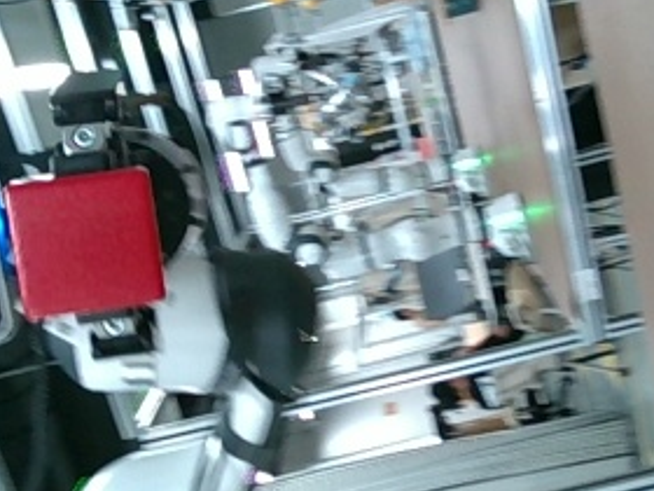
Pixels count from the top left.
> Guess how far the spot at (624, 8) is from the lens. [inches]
46.5 inches
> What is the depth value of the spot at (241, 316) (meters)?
0.491 meters
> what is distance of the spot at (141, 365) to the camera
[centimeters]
45.9 centimeters
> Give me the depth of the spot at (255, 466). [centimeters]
56.3 centimeters
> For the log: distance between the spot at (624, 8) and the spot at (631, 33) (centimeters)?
3.5 centimeters
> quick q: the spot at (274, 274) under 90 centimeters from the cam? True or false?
true
